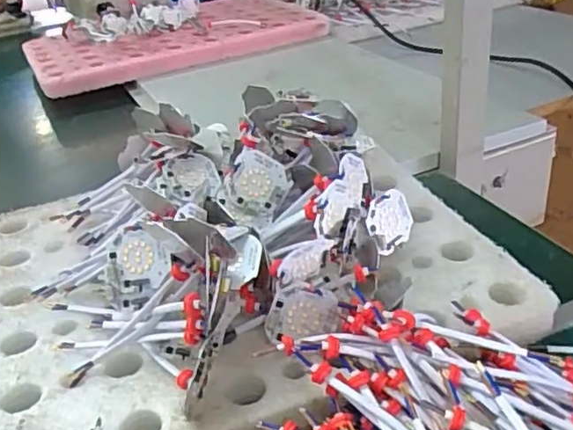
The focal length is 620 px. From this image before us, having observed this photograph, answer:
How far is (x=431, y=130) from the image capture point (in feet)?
2.538

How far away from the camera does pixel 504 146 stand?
2.495ft

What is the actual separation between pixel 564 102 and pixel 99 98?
761mm

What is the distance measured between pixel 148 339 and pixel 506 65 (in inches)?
32.82

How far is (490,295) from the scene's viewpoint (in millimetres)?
474

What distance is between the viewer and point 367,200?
49.7 cm

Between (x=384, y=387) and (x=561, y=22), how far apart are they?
3.595 ft

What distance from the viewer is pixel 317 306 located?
1.428 ft

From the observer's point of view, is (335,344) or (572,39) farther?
(572,39)

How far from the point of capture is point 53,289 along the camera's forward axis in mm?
515

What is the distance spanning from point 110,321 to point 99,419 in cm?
9.0

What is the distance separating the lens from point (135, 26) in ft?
4.054

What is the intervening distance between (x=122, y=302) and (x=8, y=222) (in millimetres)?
254

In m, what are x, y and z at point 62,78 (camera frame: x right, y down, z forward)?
(-0.384, -0.233, 1.047)

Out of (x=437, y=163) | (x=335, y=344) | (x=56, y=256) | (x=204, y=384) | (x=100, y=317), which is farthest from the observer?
(x=437, y=163)

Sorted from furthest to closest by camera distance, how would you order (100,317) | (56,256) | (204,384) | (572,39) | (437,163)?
(572,39), (437,163), (56,256), (100,317), (204,384)

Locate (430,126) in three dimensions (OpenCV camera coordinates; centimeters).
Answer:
(18.3, -11.3, 78.2)

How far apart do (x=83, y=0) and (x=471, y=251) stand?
46.10 inches

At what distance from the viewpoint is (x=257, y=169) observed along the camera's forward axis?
1.646ft

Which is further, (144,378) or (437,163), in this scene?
(437,163)

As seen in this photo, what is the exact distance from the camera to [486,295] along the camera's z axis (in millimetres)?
474

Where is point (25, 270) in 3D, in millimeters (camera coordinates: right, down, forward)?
(-234, 50, 554)

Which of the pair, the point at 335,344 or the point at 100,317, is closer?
the point at 335,344
